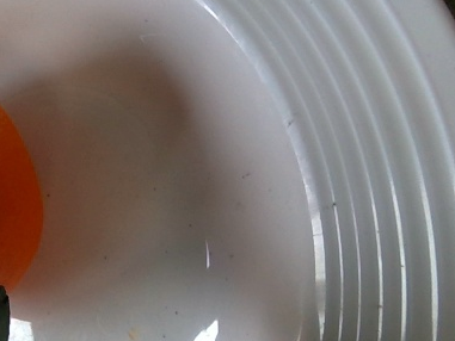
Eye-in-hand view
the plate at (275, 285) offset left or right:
0.015 meters right.
